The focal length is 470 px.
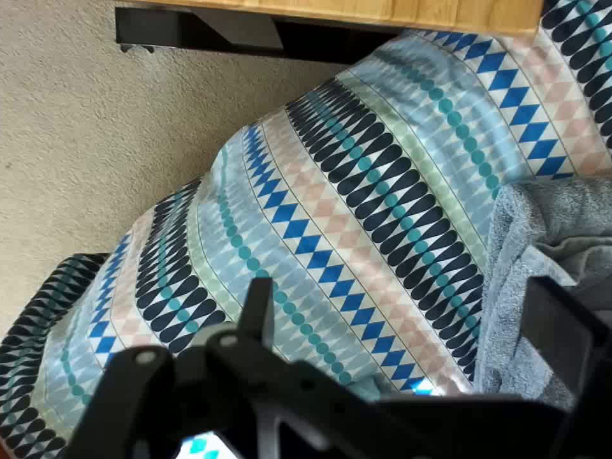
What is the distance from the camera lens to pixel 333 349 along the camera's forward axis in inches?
24.68

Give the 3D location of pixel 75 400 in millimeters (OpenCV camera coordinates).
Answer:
(-314, 234, 641)

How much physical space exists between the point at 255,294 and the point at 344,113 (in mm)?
478

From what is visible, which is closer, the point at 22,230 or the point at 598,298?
the point at 598,298

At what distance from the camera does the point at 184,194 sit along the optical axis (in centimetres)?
73.7

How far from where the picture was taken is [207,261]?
61.5cm

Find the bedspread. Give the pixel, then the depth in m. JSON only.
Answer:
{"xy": [348, 222], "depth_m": 0.586}

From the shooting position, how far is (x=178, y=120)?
44.54 inches

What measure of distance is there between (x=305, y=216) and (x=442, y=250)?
18.0 centimetres

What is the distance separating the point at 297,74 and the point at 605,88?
0.698m

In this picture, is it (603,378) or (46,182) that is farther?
(46,182)

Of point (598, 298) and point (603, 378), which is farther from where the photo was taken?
point (598, 298)

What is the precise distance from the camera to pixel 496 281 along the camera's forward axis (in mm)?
587

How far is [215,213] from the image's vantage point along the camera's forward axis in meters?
0.640

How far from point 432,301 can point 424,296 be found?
1.4cm

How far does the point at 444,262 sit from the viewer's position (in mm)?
602

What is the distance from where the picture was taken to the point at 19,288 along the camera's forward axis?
1286 mm

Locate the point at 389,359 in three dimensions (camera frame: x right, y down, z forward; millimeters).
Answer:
(114, 178, 639)
